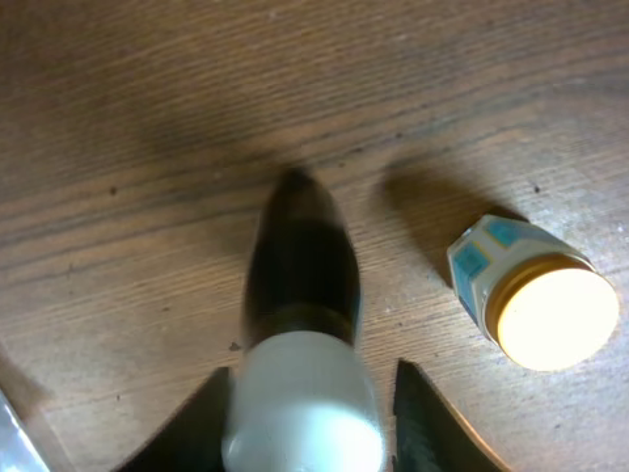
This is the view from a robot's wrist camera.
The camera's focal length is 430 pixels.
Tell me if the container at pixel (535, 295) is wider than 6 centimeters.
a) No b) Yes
a
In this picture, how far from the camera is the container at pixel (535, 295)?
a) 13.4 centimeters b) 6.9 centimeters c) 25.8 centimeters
a
